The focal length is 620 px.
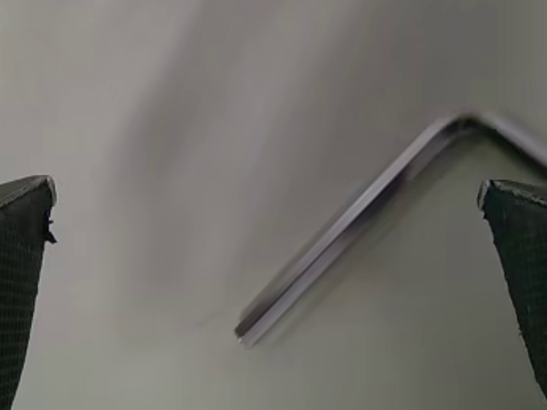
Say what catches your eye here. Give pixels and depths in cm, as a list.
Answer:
- loose hex key (363, 205): 12.4 cm

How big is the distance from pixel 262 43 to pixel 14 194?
0.073m

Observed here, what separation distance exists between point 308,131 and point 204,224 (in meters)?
0.029

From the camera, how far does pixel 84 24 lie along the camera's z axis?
0.494ft

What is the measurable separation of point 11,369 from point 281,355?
0.057 metres

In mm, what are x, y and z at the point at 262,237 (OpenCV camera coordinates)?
(-2, 6, 129)

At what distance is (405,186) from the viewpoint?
12.2 cm

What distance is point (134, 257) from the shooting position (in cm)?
13.5

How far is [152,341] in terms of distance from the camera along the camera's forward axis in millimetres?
130

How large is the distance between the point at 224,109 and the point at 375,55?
3.4 cm

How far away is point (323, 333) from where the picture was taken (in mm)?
121

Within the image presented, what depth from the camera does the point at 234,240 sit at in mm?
131

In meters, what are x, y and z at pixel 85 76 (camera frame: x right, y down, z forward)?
(-0.046, -0.032, 0.148)

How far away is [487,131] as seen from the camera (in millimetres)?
120

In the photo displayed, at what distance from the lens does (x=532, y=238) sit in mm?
91
